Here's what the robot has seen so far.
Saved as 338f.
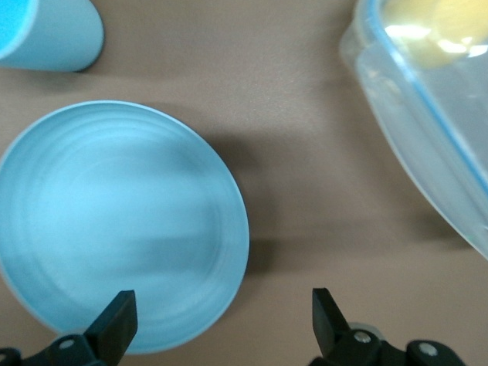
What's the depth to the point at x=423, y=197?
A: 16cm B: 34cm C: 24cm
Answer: C
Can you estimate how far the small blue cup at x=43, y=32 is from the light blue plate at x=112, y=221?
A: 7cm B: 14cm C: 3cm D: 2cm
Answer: B
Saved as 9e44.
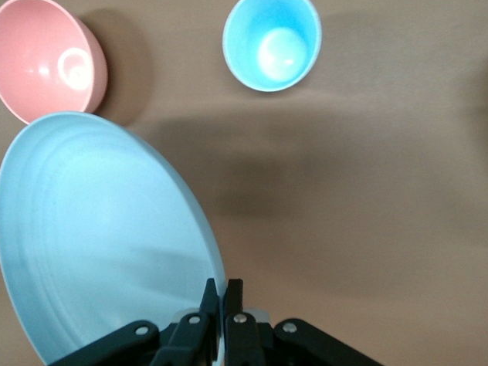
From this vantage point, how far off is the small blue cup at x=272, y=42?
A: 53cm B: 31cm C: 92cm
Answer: B
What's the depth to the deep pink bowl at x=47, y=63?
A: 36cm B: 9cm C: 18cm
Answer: A
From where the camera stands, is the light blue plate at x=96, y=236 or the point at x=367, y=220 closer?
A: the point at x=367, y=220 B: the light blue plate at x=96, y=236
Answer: B
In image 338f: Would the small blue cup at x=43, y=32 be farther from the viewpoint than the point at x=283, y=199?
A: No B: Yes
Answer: A
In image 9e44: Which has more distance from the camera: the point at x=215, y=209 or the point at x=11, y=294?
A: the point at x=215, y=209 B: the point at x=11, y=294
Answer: A
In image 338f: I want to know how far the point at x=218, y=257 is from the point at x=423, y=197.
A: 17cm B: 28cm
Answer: A
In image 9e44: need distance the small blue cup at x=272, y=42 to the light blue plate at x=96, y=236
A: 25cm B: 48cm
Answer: A
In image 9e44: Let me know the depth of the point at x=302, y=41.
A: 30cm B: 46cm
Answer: A
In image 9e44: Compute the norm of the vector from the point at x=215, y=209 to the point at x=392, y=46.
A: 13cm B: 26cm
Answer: B
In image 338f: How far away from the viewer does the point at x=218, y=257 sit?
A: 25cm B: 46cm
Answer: A
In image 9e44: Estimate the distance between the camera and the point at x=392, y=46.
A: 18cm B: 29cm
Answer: B
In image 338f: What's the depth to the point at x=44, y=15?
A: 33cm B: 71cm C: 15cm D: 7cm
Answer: C
